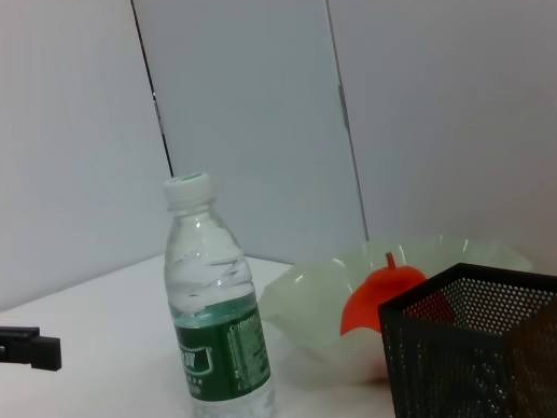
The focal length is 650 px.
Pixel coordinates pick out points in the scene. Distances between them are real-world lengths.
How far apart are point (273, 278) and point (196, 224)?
354mm

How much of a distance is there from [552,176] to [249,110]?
38.1 centimetres

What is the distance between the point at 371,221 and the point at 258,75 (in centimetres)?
21.6

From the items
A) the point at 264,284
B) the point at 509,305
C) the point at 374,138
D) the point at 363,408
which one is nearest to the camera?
the point at 509,305

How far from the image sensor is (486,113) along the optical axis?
1.726 feet

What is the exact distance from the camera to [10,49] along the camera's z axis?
2.722 ft

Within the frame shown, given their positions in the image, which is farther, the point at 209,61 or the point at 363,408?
the point at 209,61

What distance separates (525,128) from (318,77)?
0.232 m

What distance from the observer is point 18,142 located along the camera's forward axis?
85.1cm

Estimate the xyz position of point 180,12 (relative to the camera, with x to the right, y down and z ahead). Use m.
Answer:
(-0.125, -0.251, 0.828)

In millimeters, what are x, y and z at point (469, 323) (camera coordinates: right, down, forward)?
(107, 64, 370)

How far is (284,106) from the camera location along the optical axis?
0.723 meters

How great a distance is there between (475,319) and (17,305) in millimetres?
683

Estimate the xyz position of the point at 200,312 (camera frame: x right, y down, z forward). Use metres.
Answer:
(-0.051, 0.069, 0.431)

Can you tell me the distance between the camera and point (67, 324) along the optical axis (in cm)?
75.1

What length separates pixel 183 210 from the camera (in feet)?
1.404

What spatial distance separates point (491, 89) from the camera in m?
0.516

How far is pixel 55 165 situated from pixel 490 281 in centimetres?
67.9

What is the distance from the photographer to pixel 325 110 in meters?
0.674

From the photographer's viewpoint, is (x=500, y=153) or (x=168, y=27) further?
(x=168, y=27)

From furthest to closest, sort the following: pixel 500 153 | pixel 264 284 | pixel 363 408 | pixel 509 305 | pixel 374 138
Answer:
pixel 264 284
pixel 374 138
pixel 500 153
pixel 363 408
pixel 509 305

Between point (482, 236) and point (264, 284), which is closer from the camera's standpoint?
point (482, 236)

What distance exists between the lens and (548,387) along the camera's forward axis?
0.998ft
